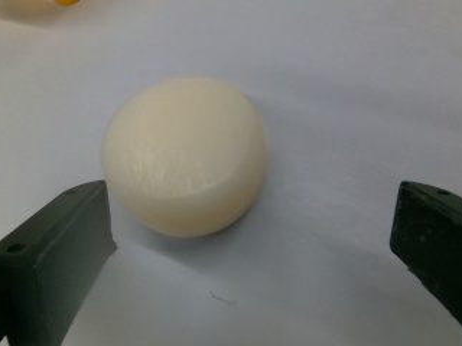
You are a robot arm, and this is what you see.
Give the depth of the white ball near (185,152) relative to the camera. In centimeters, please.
11.8 centimeters
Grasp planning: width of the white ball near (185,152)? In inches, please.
2.5 inches
